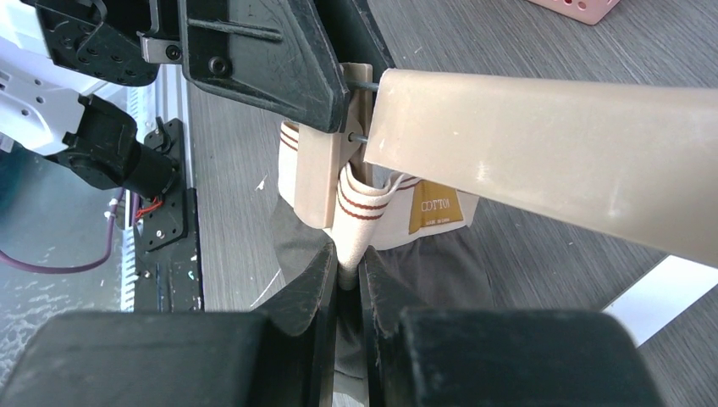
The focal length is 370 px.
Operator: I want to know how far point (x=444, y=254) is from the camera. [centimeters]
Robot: It's roughly 30.5 cm from the lens.
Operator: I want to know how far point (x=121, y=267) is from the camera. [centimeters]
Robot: It's roughly 49.4 cm from the lens.
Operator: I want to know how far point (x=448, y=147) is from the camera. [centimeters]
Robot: It's roughly 9.2 cm from the lens.
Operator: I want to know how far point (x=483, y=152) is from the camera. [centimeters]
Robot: It's roughly 8.5 cm from the lens.
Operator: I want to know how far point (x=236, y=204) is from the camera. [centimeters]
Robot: It's roughly 45.6 cm from the lens.
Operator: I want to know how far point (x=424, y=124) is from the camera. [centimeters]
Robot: It's roughly 9.5 cm from the lens.
